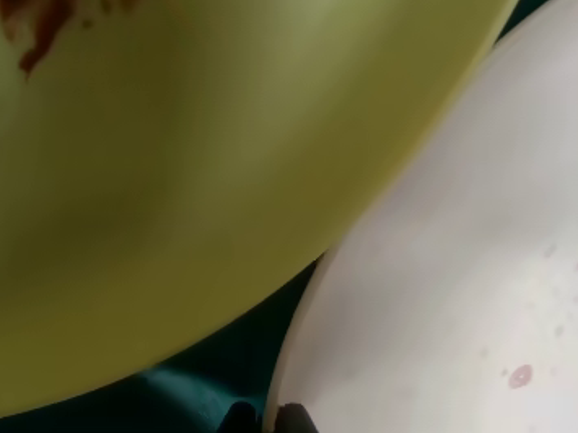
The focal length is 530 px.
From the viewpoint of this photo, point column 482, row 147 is 4 inches away.
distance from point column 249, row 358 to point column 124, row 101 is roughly 2 inches
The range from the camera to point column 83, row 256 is 3 inches.
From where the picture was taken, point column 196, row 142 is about 3 inches away.
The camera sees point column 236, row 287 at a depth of 3 inches.
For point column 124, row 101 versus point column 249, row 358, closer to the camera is point column 124, row 101.
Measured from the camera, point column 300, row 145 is 3 inches away.
